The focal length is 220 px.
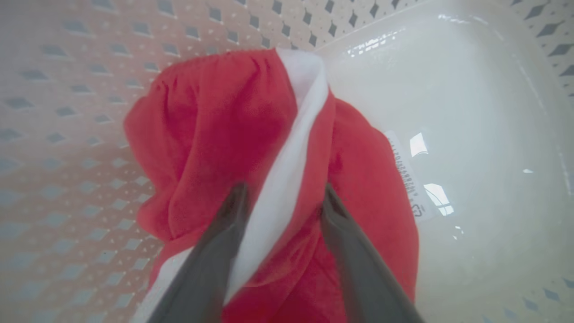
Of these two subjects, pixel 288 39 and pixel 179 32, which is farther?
pixel 288 39

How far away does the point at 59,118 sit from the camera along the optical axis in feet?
0.36

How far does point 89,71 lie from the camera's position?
0.10 meters

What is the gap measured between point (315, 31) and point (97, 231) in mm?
199

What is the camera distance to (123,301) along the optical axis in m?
0.13

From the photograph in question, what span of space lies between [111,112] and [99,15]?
0.206 ft

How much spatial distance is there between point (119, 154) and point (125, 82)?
0.06 metres

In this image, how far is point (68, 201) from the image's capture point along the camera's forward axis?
4.87 inches

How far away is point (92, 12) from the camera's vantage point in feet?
0.27

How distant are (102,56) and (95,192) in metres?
0.09

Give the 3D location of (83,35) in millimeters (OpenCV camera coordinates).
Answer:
(-89, -59, 89)

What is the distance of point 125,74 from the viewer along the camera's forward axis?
0.12 metres

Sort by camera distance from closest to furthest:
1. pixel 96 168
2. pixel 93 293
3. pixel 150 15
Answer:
1. pixel 150 15
2. pixel 93 293
3. pixel 96 168

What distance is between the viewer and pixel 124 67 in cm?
11.5

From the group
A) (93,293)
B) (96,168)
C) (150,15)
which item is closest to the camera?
(150,15)

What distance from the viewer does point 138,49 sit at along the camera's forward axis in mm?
110

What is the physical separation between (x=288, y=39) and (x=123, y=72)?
0.11 metres

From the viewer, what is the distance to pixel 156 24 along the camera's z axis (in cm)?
10.4

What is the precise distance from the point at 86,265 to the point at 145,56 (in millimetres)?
125

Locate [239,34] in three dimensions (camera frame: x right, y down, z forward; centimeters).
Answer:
(-3.0, -8.4, 13.4)

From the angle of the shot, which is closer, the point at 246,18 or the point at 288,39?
the point at 246,18

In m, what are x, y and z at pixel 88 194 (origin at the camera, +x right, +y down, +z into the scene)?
(-0.128, 0.016, 0.135)

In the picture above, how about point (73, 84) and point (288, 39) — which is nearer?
point (73, 84)
